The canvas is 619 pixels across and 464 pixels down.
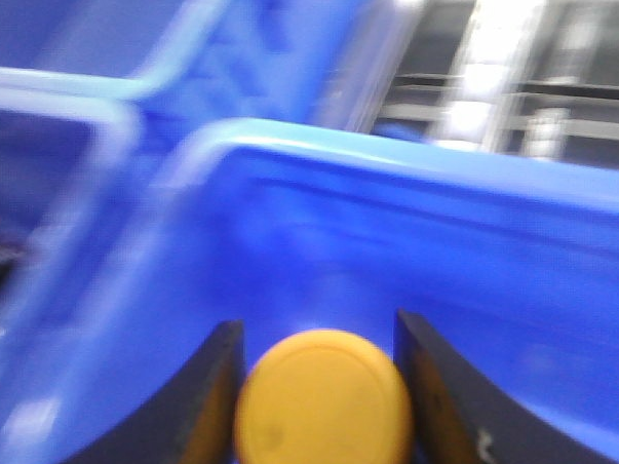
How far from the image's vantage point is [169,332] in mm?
233

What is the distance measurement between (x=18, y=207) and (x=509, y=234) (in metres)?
0.467

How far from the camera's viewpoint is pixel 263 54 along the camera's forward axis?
13.52 inches

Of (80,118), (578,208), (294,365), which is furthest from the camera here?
(80,118)

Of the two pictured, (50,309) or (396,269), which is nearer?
(50,309)

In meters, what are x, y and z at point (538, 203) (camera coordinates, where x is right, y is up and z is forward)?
(0.076, 0.009, 0.169)

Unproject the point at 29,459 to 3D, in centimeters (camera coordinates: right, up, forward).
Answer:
(-10.3, -8.3, 18.9)

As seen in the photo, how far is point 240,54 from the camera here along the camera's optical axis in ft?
1.058

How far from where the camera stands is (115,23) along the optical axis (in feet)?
1.953

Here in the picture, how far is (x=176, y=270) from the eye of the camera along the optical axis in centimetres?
22.7

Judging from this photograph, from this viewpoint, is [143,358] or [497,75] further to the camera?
[497,75]

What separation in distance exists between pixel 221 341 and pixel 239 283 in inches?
6.85

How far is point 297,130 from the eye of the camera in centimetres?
21.5

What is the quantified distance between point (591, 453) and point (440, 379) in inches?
0.96

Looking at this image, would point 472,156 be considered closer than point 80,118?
Yes

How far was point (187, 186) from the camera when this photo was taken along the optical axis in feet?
0.734

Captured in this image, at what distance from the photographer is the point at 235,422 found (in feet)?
0.326

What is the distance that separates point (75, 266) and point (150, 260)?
5.7cm

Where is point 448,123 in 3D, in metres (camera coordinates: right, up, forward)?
(0.101, 0.079, 0.368)

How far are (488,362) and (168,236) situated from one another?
0.644 feet

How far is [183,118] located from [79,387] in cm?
15.9

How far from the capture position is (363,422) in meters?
0.098

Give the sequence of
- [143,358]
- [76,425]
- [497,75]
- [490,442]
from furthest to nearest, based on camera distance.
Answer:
[497,75] > [143,358] > [76,425] > [490,442]
